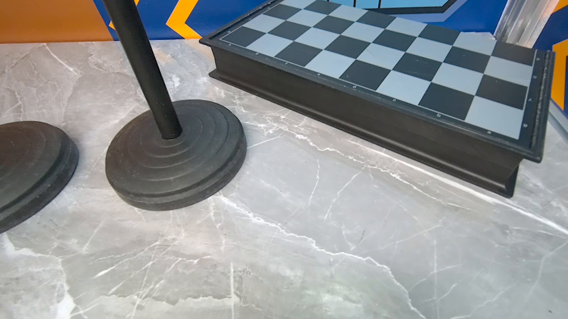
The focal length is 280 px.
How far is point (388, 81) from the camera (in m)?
0.241
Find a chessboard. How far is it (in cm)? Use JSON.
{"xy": [442, 94], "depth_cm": 22.8}
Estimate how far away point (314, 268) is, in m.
0.181
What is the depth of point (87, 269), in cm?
18.3
